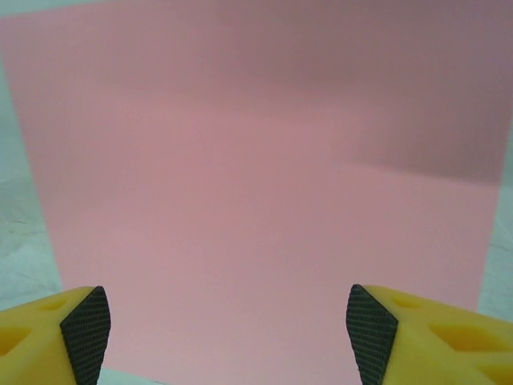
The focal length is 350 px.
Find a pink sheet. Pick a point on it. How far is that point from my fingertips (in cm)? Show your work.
Where the fingertips would meet: pixel (227, 303), depth: about 9.3 cm
Pink sheet: pixel (250, 147), depth: about 13.5 cm
Ahead = object depth - fingertip depth = 13.5 - 9.3 = 4.2 cm
Right of the fingertips: about 1.0 cm
Down from the fingertips: about -4.4 cm
Straight-line distance = sqrt(ahead^2 + right^2 + down^2) = sqrt(4.2^2 + 1.0^2 + (-4.4)^2) = 6.2 cm
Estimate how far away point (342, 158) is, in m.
0.125
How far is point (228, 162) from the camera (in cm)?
14.0
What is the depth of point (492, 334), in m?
0.064
